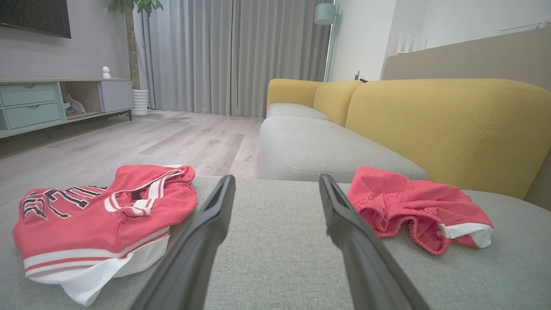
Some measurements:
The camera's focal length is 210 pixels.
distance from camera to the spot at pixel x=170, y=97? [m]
The spot at pixel x=170, y=97 sits about 3.574 meters away.
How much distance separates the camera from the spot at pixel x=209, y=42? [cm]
338.6 centimeters from the camera.
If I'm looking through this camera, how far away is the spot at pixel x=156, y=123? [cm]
258.3 centimeters, roughly.
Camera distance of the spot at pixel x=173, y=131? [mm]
It's roughly 2333 millimeters from the lens.
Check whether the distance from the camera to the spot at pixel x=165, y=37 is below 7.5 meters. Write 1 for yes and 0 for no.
1
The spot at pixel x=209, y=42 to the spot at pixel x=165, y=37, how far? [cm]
Roughly 69.3 centimeters in a straight line.
